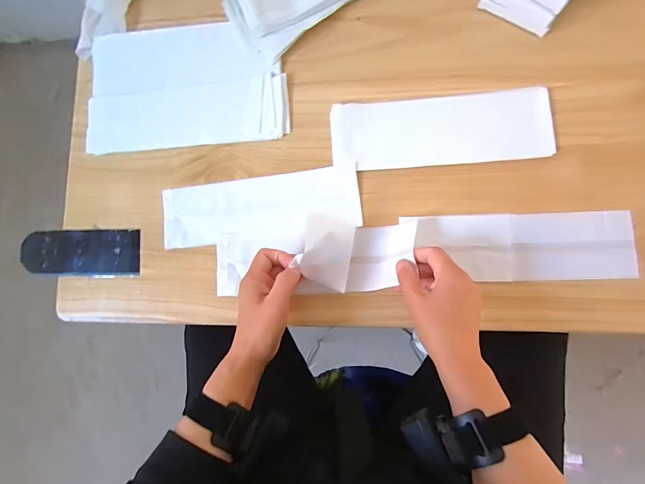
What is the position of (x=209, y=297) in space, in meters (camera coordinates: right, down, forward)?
(-0.141, 0.069, 0.421)

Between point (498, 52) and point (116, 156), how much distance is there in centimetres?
50.3

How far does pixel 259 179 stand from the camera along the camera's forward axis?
424 millimetres

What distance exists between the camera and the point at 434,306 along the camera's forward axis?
1.000 feet

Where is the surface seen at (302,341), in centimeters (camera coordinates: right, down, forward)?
(-5.4, 26.6, 90.3)

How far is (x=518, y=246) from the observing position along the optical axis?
1.255ft

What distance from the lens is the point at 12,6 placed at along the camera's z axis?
41.75 inches

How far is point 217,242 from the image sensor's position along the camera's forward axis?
0.421 m

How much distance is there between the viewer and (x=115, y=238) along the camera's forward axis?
0.438m

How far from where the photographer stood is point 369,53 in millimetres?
439

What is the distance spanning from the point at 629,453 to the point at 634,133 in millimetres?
865

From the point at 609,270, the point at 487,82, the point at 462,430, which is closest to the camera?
the point at 462,430

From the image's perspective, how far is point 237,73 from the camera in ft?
1.452

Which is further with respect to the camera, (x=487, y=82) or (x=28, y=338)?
(x=28, y=338)

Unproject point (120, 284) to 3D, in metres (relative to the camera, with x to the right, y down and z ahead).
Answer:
(-0.259, 0.055, 0.433)

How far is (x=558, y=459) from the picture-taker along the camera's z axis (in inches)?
15.11

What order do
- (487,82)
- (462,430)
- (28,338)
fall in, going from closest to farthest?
(462,430)
(487,82)
(28,338)

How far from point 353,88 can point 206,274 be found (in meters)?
0.300

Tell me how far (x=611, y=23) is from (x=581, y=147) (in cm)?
16.9

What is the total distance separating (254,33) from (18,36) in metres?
1.216

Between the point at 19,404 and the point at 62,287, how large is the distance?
3.396 ft

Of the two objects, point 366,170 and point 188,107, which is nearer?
point 366,170
